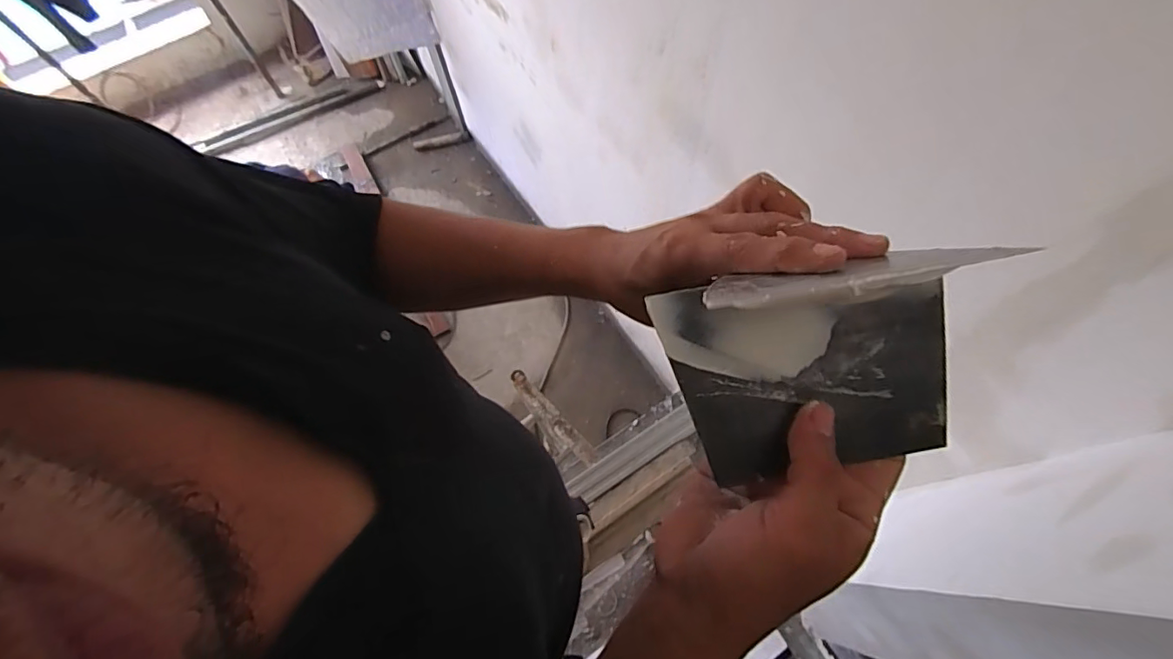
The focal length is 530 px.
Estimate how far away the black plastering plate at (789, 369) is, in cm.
26.1
